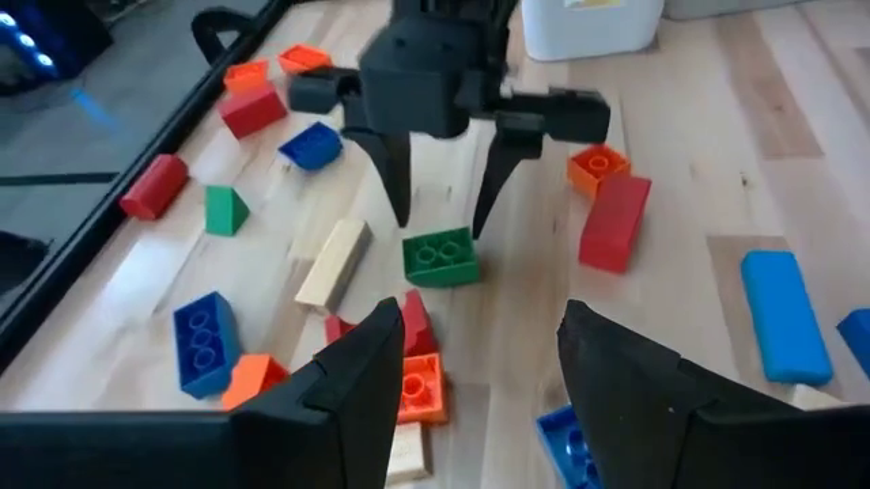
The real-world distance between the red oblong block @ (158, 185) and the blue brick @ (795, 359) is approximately 48.4 centimeters.
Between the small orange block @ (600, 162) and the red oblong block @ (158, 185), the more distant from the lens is the red oblong block.
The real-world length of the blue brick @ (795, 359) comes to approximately 7.6 centimeters.
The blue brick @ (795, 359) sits 21.8 centimeters from the camera.
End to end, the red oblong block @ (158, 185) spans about 6.6 centimeters.
